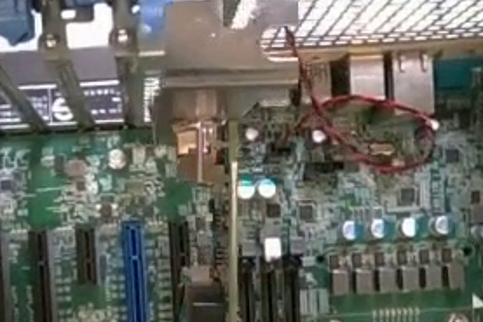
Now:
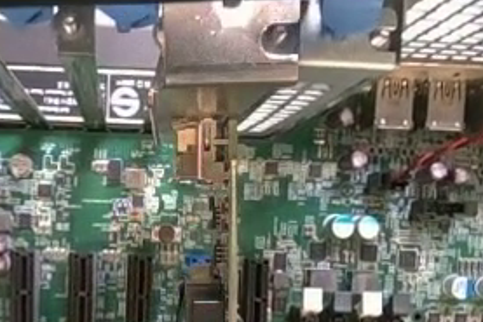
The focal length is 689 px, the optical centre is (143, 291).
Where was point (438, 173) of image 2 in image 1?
[318, 138]
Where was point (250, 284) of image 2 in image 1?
[175, 243]
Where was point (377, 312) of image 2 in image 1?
[278, 254]
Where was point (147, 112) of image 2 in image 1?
[81, 115]
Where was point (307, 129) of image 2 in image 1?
hidden
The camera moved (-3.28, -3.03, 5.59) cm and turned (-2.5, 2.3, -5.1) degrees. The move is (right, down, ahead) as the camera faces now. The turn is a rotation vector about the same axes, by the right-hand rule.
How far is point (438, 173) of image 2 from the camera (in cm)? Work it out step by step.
In image 1: (318, 138)
Lens distortion: small
With the camera's turn undone = (318, 138) rotated by (2.5, -2.3, 5.1) degrees = (305, 123)
Shift in x = 305 - 438 = -133 px
Pixels from centre = 305 - 143 = 162 px
Depth = (focal length · move right - pixels from centre · move ahead) / shift = (689 · (-3.28) - 162 · 5.59) / (-133) = (-2259.92 - 905.58) / (-133) = -3165.5 / (-133) = 23.8 cm
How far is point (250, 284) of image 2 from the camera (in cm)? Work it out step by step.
In image 1: (175, 243)
Lens distortion: small
With the camera's turn undone = (175, 243) rotated by (2.5, -2.3, 5.1) degrees = (153, 215)
Shift in x = 153 - 250 = -97 px
Pixels from centre = 153 - 143 = 10 px
Depth = (focal length · move right - pixels from centre · move ahead) / shift = (689 · (-3.28) - 10 · 5.59) / (-97) = (-2259.92 - 55.9) / (-97) = -2315.82 / (-97) = 23.9 cm
